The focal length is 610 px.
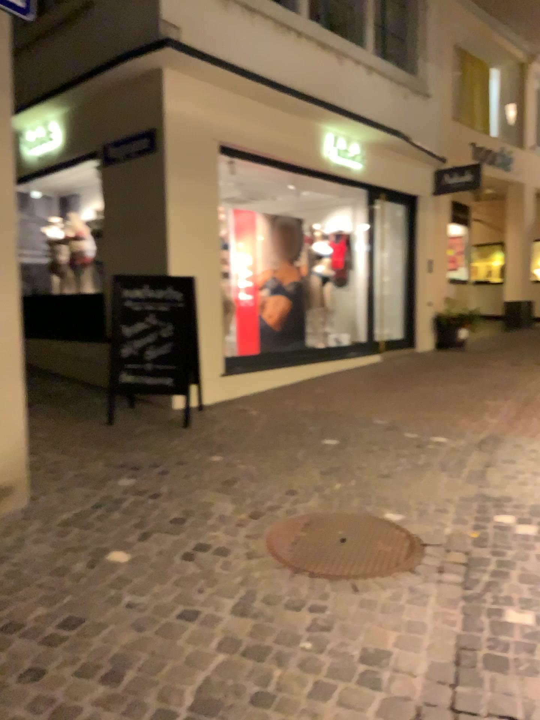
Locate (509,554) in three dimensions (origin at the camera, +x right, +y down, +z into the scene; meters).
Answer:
(1.06, 0.89, 2.69)

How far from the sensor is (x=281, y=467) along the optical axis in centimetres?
393

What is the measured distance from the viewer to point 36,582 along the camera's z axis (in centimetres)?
252

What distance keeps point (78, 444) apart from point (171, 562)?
193 cm

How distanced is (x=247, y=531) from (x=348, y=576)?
0.63 meters

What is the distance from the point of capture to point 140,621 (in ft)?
7.28

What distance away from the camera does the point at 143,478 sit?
12.1 ft

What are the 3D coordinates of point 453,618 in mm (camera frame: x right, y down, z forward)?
(674, 977, 2223)

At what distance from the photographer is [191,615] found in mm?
2258

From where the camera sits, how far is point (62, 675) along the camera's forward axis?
1.93 meters

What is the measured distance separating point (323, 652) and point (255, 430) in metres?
2.74

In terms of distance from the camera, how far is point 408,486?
359 cm

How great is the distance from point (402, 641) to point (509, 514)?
1291 millimetres

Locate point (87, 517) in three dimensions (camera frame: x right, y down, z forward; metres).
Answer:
(-0.94, 0.86, 3.14)

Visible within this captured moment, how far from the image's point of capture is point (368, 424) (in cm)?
489

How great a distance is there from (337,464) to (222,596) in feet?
5.66

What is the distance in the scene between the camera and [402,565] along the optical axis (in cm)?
265
